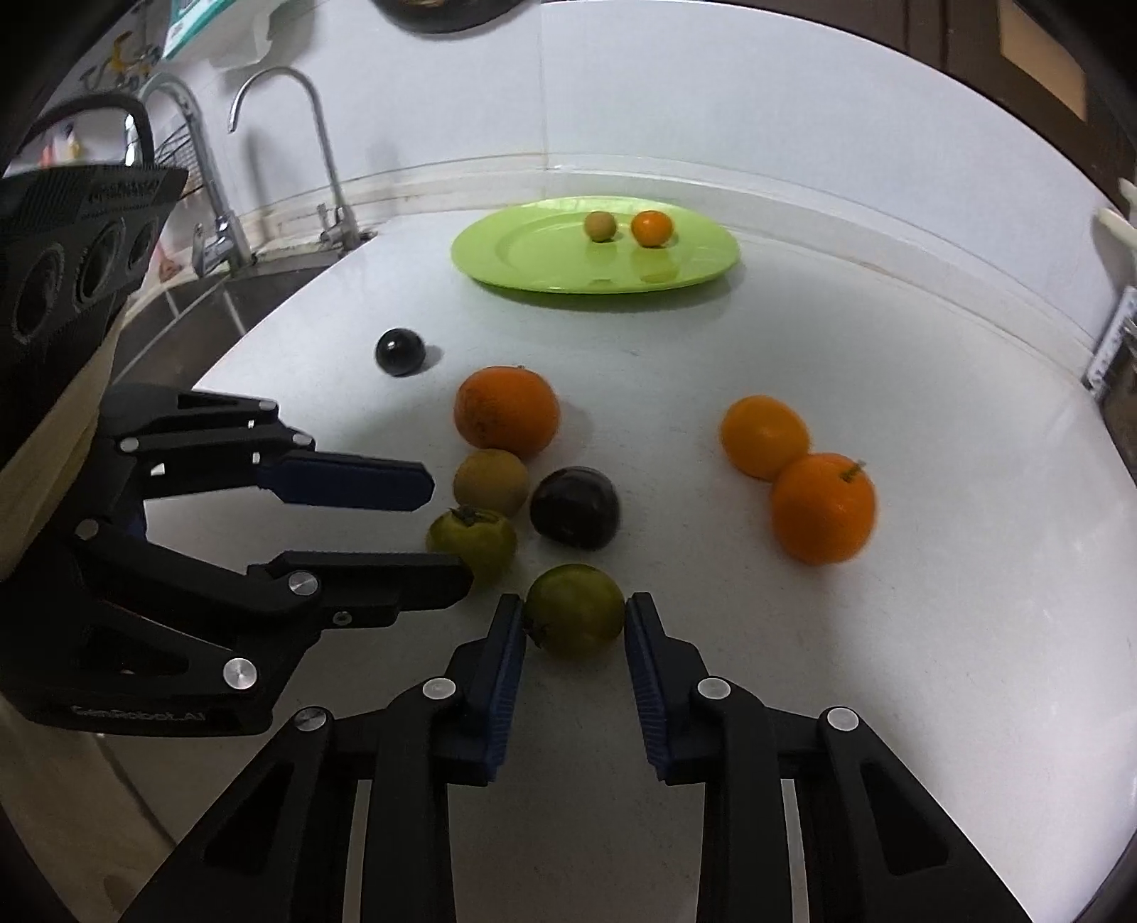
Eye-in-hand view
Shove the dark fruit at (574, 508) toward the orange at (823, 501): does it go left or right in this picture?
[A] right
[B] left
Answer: A
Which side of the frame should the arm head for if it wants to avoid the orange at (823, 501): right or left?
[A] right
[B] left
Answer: B
